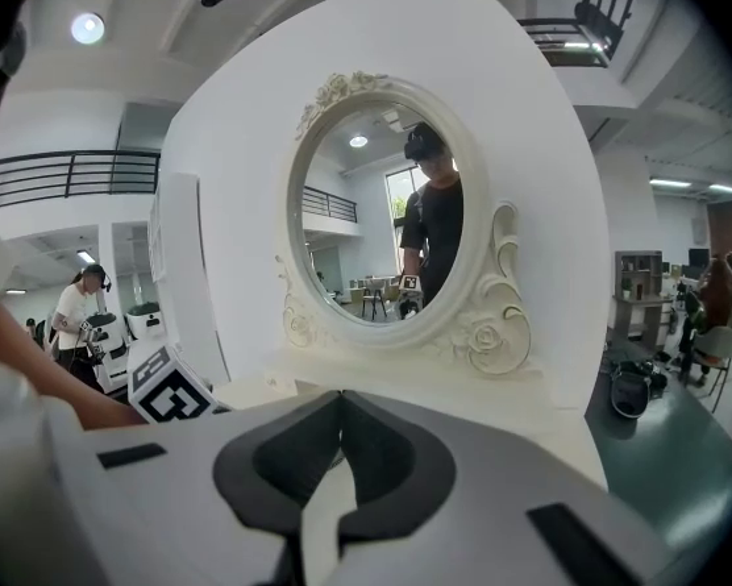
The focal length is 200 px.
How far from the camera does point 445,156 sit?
1.082 feet

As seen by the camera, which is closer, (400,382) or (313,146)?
(400,382)

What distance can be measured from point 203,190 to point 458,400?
1.579 m

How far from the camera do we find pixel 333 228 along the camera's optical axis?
53.5cm

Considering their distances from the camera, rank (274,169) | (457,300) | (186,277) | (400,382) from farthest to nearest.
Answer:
(186,277) → (274,169) → (400,382) → (457,300)

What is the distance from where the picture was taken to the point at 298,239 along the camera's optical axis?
1.870 ft

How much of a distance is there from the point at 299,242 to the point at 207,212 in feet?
2.883

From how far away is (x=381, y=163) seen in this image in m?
0.435

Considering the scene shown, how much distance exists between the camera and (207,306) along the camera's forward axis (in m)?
1.065

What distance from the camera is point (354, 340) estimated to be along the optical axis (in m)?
0.495

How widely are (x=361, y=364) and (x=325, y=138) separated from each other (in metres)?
0.631

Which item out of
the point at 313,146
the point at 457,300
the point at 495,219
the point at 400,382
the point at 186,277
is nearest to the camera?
the point at 495,219

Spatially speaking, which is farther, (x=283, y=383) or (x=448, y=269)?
(x=283, y=383)

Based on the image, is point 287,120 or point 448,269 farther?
point 287,120

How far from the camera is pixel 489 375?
1.127 feet

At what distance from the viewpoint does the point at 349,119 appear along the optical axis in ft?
1.385

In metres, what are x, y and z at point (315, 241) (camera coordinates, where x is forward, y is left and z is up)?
(0.561, 0.148, 0.152)

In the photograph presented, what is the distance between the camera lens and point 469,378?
36.4 cm

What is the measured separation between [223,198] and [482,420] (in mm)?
1229

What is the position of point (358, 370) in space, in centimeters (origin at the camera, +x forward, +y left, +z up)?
(47.7, 1.6, -19.4)

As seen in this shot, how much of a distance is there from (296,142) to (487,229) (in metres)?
0.531

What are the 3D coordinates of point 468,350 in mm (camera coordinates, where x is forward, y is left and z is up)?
(361, -200, -112)

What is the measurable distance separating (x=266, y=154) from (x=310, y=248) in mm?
400
